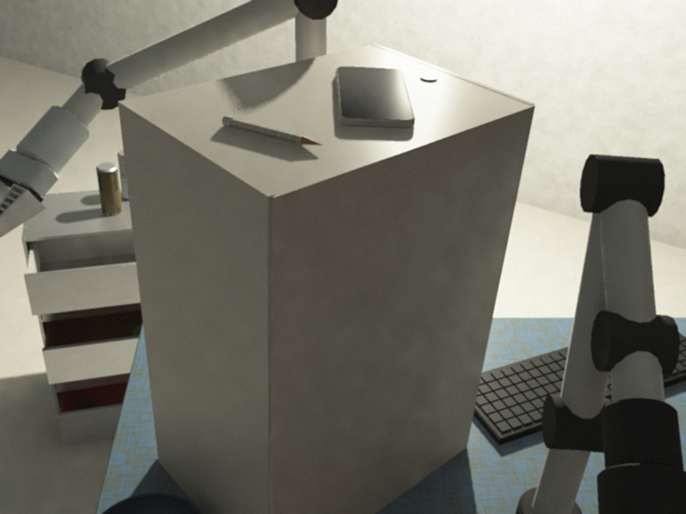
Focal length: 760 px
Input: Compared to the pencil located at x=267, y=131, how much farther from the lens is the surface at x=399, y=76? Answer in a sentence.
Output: Seen from the camera, the surface at x=399, y=76 lies further off than the pencil located at x=267, y=131 by about 136 millimetres.
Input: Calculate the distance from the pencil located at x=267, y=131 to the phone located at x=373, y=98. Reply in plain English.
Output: Straight-line distance, the pencil located at x=267, y=131 to the phone located at x=373, y=98: 134 millimetres.
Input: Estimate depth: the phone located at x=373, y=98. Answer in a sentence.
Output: The depth of the phone located at x=373, y=98 is 760 millimetres.
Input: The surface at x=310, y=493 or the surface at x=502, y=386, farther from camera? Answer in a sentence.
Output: Between the surface at x=502, y=386 and the surface at x=310, y=493, the one that lies farther from the camera is the surface at x=502, y=386.
